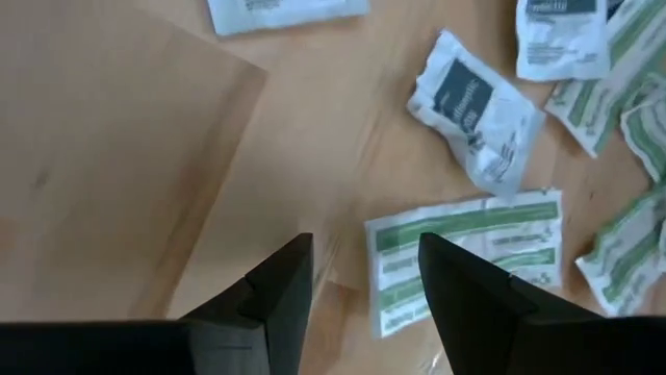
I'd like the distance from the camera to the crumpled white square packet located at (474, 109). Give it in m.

0.128

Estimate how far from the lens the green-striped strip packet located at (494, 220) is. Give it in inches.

5.1

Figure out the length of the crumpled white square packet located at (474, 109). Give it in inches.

2.2

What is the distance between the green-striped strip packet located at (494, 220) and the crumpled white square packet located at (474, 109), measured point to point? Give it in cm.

4.3

